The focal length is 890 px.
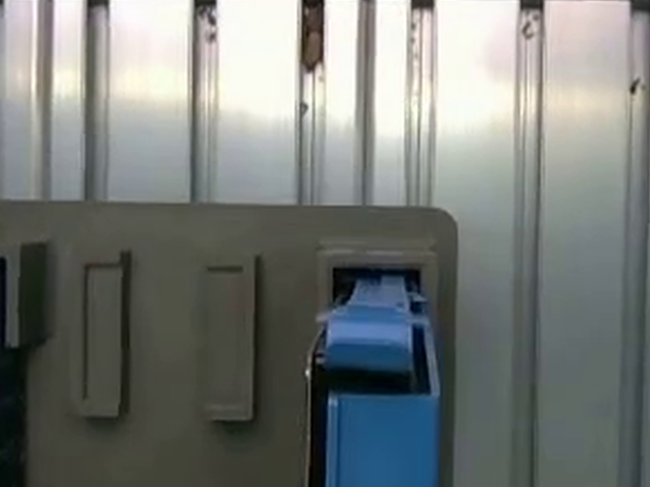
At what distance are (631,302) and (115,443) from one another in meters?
0.196

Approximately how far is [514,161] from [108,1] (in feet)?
0.536

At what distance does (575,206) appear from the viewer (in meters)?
0.322

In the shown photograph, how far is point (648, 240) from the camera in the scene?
321mm

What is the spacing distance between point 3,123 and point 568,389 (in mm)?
232

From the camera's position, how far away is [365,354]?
163mm

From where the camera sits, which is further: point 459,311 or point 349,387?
point 459,311

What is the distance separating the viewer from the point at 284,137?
0.328m

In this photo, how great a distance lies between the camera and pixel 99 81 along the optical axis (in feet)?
1.097

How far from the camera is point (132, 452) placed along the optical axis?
328 millimetres

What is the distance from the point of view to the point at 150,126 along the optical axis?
0.331 meters

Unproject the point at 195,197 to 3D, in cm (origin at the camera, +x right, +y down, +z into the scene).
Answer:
(-4.8, -1.7, 33.3)

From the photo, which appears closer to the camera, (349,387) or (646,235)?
(349,387)

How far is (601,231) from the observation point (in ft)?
1.057

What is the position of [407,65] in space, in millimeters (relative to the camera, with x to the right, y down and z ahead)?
(31, -66, 325)

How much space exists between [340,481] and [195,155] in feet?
0.619

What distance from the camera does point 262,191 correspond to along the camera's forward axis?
1.078ft

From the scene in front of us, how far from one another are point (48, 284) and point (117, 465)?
0.232 ft

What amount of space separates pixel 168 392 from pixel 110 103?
4.26 inches

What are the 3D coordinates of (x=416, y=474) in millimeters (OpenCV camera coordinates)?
(17, 43, 168)

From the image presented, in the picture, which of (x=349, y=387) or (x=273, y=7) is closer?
(x=349, y=387)
